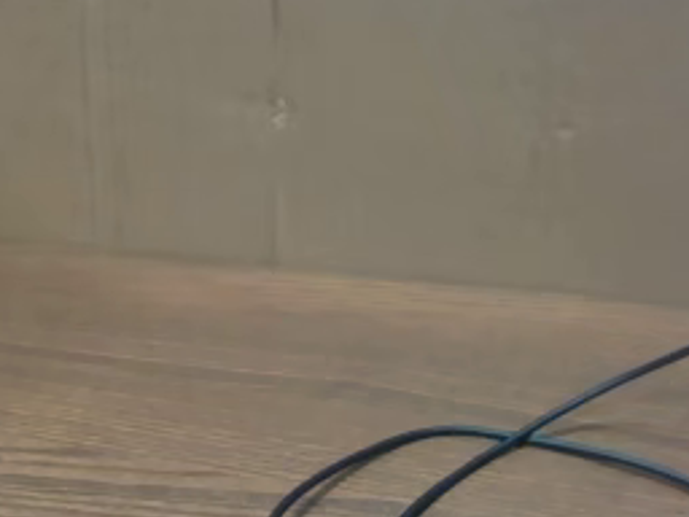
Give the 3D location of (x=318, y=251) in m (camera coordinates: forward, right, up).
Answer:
(0.650, -0.021, 0.005)

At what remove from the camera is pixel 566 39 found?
22.20 inches

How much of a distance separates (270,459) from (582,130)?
297 mm

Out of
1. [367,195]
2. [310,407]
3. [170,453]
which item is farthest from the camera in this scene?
[367,195]

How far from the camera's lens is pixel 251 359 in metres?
0.536

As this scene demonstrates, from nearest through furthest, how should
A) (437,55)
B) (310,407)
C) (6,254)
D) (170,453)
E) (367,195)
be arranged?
1. (170,453)
2. (310,407)
3. (437,55)
4. (367,195)
5. (6,254)

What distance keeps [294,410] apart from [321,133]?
0.217 metres

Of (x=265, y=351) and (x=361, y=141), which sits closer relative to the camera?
(x=265, y=351)

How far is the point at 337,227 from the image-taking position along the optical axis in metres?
0.639

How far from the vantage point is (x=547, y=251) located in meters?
0.616

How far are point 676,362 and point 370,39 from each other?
0.904 feet

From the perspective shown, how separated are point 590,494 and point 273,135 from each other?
0.326 meters

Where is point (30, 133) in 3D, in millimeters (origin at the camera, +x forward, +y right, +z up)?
(660, -245, 98)

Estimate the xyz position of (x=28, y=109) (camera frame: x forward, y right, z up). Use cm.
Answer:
(65.2, -24.4, 11.5)

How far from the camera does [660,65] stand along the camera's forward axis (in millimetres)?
560

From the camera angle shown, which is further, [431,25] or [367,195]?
[367,195]

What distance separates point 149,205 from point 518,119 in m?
0.276

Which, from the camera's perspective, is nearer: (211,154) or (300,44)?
(300,44)

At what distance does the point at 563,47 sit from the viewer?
1.856 feet

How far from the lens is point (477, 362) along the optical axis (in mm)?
538

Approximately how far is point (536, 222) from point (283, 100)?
0.191 meters

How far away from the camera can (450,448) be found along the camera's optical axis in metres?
0.453

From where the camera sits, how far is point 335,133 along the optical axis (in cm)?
61.4
